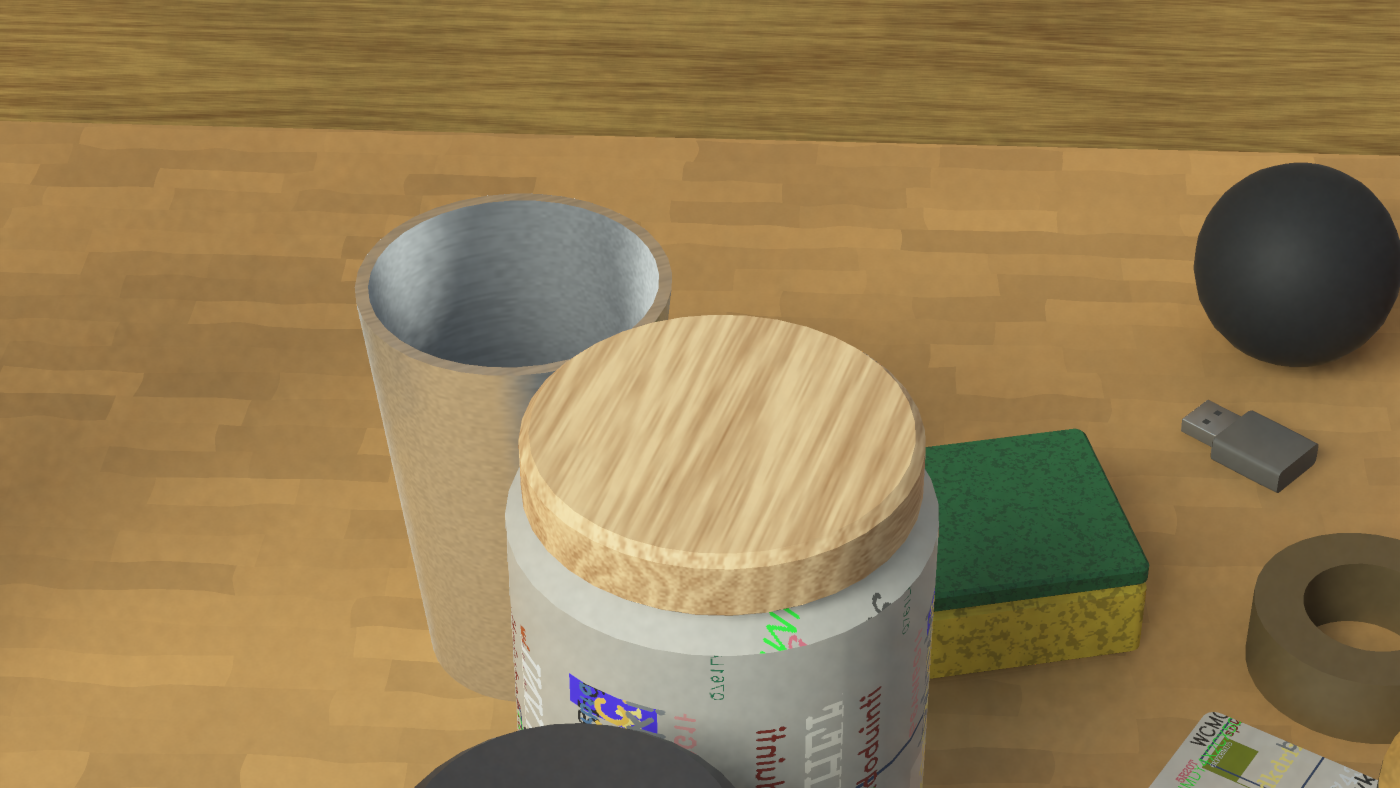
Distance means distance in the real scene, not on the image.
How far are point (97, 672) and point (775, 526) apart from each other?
0.246 m

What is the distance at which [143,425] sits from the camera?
2.518 feet

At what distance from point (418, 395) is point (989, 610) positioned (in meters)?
0.152

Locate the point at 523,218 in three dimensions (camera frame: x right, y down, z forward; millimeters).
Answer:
(-42, -42, 663)

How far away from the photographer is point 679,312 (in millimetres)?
809

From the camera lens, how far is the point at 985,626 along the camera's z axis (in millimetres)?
676

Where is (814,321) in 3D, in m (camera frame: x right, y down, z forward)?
(0.033, -0.021, 0.805)

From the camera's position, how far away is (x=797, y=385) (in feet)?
1.780

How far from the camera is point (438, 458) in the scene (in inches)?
24.79

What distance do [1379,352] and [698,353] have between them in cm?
30.9

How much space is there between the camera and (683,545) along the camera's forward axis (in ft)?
1.656

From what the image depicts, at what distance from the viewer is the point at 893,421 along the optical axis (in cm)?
53.4

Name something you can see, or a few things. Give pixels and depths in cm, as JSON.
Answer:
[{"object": "plug", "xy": [1251, 444], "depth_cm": 74.7}, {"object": "ball", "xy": [1298, 264], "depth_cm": 74.9}]

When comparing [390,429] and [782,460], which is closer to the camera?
[782,460]

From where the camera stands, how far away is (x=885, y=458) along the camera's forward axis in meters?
0.525

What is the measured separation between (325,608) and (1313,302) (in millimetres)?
275

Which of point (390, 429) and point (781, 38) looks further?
point (781, 38)
